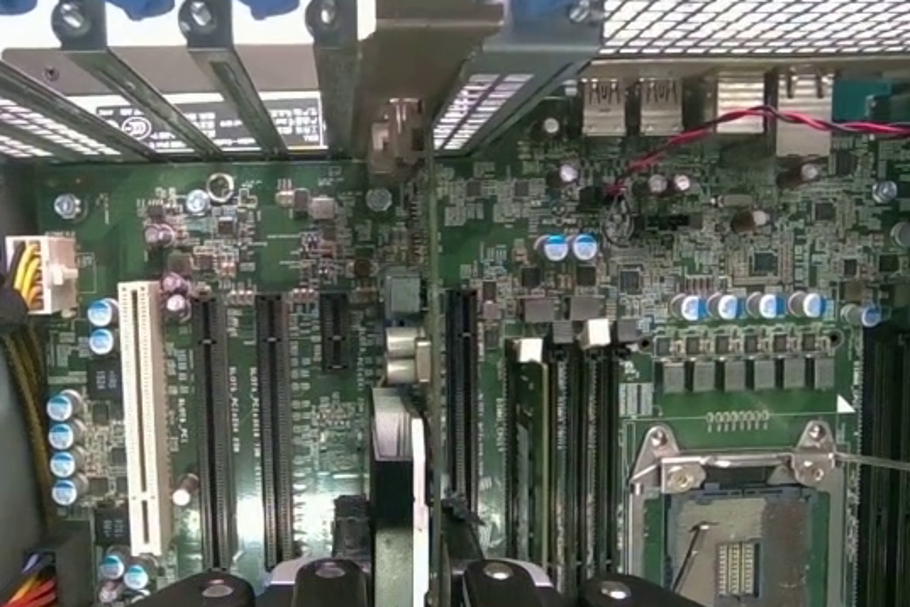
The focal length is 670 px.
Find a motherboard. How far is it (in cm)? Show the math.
Location: (619, 345)
Opposite edges: (48, 333), (861, 397)
Size in pixels = √((861 − 48)² + (397 − 333)²) = 816 px
Actual size ≈ 27.4 cm
Depth = focal length × actual size / size in pixels = 670 × 27.4 / 816 = 22.5 cm
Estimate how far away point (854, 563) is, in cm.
23.1
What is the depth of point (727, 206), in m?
0.22
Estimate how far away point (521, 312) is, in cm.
22.0
